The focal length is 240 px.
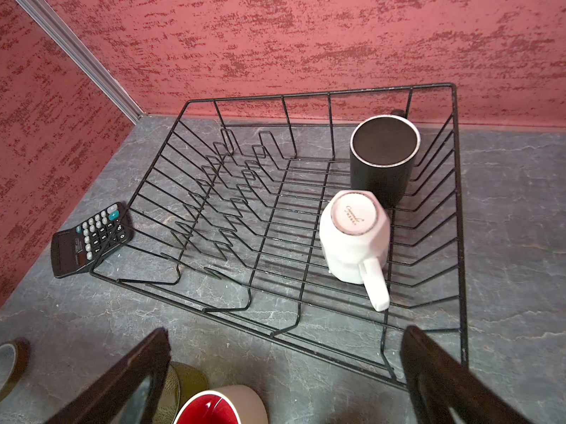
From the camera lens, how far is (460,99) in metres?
0.394

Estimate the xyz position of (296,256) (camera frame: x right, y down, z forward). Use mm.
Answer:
(22, 67, 386)

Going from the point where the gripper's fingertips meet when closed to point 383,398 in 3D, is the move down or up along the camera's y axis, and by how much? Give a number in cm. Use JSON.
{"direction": "down", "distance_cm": 15.4}

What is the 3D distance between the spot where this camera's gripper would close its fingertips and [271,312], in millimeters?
279

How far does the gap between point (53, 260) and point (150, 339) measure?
56.1 cm

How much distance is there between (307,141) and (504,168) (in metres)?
0.321

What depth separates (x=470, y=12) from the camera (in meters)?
0.298

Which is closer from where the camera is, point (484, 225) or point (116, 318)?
point (484, 225)

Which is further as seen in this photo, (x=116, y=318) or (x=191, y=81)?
(x=191, y=81)

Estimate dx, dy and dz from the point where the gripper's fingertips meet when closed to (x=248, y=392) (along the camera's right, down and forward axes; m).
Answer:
(-0.040, 0.160, 0.203)

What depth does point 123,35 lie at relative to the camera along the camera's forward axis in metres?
0.521

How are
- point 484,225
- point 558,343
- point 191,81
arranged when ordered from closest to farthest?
point 558,343 → point 484,225 → point 191,81

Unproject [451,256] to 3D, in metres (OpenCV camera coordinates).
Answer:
(0.229, 0.056, 0.326)

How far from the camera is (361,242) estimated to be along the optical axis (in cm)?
23.3

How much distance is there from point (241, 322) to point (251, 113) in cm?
44.2

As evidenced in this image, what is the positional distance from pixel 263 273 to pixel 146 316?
218 mm

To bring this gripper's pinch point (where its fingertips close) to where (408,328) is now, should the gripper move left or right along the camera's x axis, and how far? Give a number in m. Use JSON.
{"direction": "right", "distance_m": 0.047}

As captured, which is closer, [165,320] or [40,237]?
[165,320]

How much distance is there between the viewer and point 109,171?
636 mm

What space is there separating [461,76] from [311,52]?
239 mm

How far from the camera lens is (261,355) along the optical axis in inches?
13.20

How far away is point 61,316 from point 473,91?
821 mm

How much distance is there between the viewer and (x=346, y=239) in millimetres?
238

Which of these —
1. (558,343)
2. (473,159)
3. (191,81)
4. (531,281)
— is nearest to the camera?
(558,343)

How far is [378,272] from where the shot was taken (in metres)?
0.251

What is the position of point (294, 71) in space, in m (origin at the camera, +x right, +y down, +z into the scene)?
(0.023, -0.252, 0.449)

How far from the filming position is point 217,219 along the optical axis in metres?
0.464
